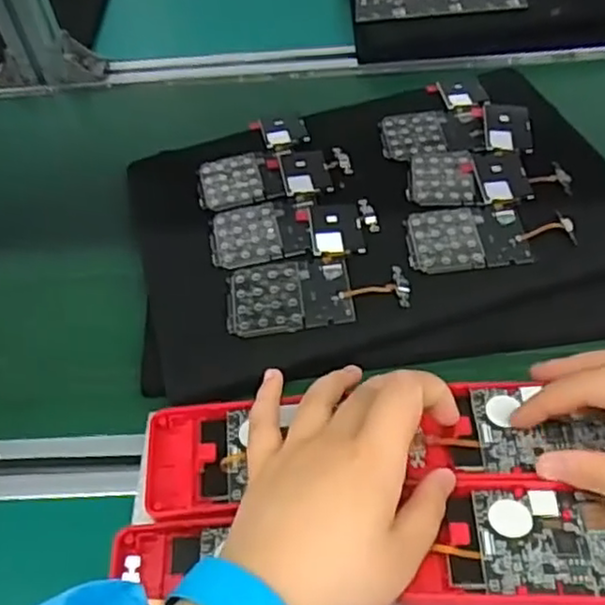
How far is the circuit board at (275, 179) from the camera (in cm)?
52.7
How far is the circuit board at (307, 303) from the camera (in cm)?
45.1
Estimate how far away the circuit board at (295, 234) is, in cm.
48.6
